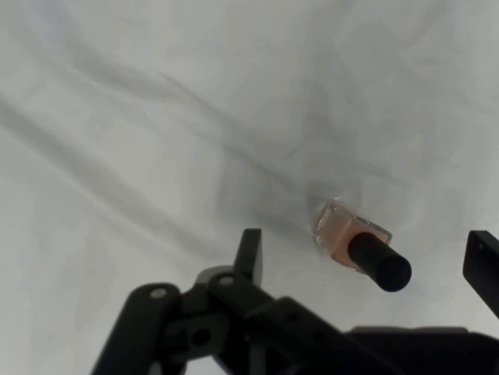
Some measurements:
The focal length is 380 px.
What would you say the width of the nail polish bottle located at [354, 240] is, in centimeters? 2.7
